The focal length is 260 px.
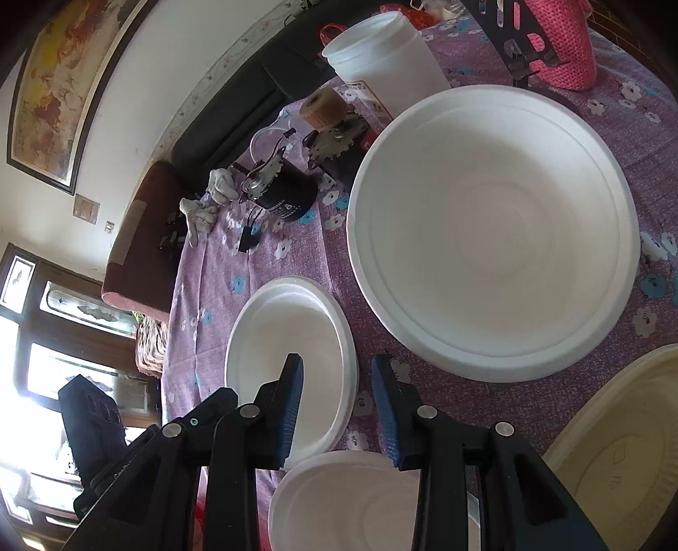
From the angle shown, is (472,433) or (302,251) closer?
(472,433)

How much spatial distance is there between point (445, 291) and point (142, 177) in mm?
2148

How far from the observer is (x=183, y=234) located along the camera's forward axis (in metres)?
1.20

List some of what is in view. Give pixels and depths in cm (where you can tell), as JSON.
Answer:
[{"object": "cream plate", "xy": [617, 447]}, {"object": "small white bowl", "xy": [272, 336], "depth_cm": 20.6}, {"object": "white plate", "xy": [352, 502], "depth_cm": 13.2}, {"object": "large white bowl", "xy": [493, 233], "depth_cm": 14.1}]

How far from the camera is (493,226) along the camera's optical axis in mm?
142

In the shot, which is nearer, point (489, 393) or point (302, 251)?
point (489, 393)

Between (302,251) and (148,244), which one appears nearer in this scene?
(302,251)

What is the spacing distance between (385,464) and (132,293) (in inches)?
54.21

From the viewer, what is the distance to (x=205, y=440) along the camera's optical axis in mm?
63

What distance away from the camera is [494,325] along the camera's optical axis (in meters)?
0.12

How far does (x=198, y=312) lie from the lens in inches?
14.34

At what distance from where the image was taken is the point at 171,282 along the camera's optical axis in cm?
120.6

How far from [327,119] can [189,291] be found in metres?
0.39

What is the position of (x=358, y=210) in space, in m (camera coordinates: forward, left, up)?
(0.139, -0.011, 0.035)

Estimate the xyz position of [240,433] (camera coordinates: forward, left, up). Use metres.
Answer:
(0.065, 0.030, -0.047)

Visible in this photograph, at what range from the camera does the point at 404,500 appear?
0.379 feet

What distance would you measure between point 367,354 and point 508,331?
9.4cm

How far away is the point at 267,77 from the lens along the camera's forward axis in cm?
94.5
